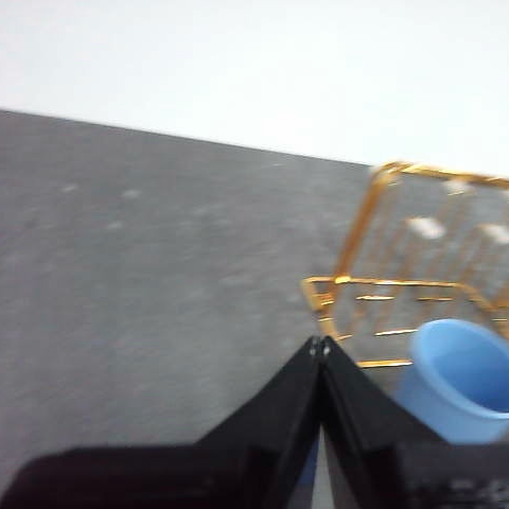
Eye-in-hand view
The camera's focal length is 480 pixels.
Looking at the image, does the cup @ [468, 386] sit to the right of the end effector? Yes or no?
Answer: Yes
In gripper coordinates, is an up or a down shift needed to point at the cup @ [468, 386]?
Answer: Down
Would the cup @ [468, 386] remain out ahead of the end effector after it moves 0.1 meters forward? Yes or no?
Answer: Yes
